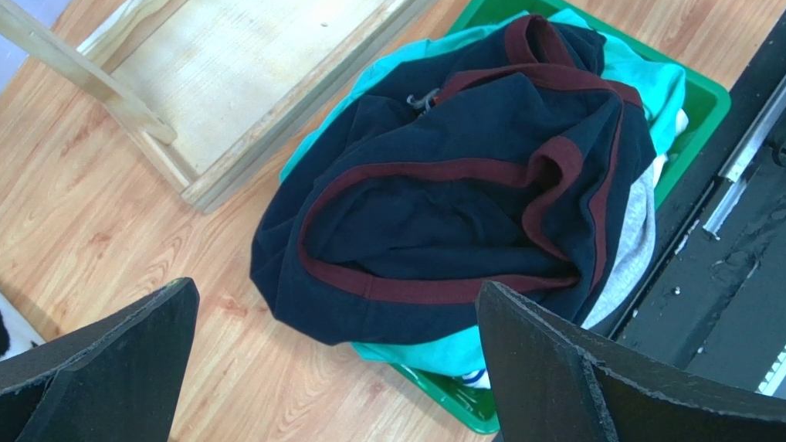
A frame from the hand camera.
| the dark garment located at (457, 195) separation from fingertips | 236 millimetres. |
